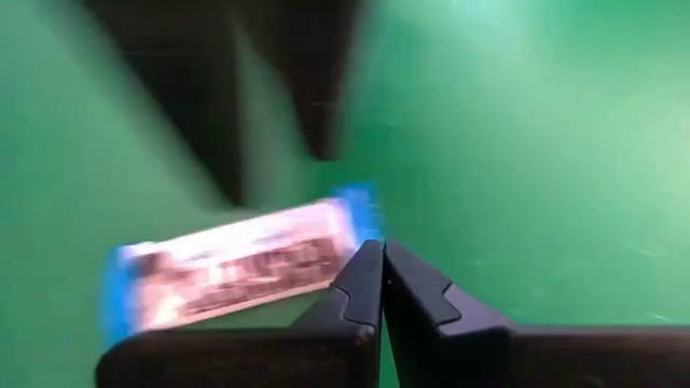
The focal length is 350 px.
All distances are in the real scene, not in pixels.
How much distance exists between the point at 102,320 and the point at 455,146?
13.6 centimetres

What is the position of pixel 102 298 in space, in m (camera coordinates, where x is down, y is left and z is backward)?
(0.035, 0.083, -0.116)

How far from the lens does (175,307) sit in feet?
0.359

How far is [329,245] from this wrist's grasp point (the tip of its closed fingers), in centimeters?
1.8

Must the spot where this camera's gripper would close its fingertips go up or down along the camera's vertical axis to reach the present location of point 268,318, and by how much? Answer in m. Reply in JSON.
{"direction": "down", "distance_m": 0.021}

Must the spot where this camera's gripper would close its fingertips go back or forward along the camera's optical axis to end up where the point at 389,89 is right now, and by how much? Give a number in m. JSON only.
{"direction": "forward", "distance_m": 0.031}

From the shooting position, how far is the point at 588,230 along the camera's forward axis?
12.0cm

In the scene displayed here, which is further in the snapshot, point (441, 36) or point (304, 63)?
point (441, 36)

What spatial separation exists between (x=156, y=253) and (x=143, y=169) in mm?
35

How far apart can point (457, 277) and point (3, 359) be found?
148mm

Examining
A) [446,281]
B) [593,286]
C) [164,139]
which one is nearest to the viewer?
[446,281]

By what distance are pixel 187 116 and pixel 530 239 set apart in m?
0.112

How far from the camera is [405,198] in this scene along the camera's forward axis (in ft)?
0.411

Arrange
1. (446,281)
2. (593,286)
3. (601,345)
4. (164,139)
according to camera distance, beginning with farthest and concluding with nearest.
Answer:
1. (164,139)
2. (593,286)
3. (446,281)
4. (601,345)

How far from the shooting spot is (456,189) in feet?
0.413

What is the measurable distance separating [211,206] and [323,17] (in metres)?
0.075

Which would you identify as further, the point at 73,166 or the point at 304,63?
the point at 73,166

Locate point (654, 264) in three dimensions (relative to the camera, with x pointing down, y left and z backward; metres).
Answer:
(0.023, -0.102, -0.116)

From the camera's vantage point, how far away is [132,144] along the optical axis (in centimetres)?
13.4

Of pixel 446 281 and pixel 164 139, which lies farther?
pixel 164 139

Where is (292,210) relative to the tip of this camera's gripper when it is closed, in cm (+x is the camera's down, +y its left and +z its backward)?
(-1.3, 3.0, -1.0)

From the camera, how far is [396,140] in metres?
0.133

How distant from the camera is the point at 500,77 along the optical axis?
0.141m

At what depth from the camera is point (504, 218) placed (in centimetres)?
12.2

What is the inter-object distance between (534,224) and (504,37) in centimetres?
8.2

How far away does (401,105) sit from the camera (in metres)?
0.138

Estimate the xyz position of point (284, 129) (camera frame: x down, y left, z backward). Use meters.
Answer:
(-0.025, 0.026, -0.135)
